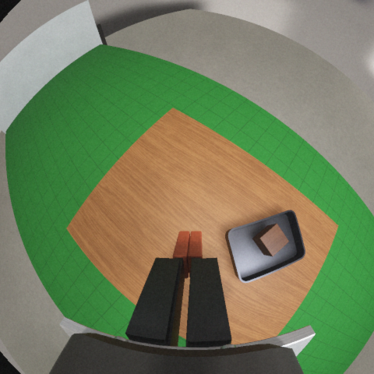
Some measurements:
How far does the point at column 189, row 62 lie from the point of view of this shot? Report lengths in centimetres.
The point at column 189, row 62 sits about 164.6 centimetres away.
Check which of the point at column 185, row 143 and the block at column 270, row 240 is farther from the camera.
It would be the point at column 185, row 143.
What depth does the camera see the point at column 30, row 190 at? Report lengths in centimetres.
Approximately 32.0 centimetres.
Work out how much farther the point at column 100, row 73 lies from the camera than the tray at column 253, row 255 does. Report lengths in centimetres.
Around 20.5 centimetres, I think.
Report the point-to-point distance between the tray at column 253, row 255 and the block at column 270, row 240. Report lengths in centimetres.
It's about 4.8 centimetres.
